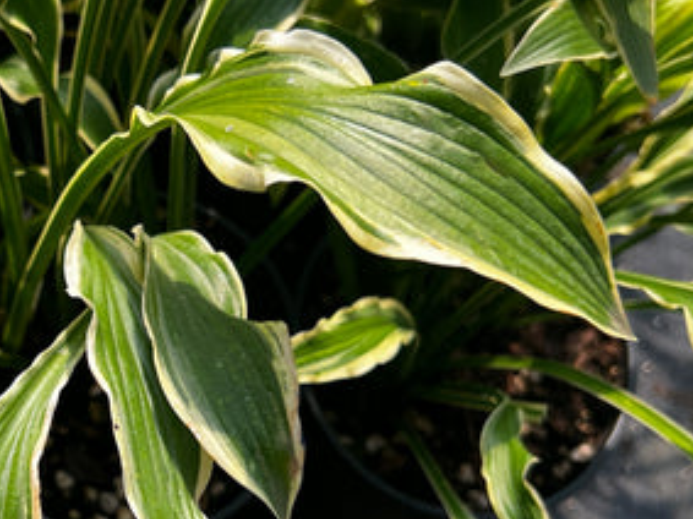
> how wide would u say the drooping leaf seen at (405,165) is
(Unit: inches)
2.8 inches
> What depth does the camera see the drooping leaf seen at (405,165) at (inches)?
23.1 inches
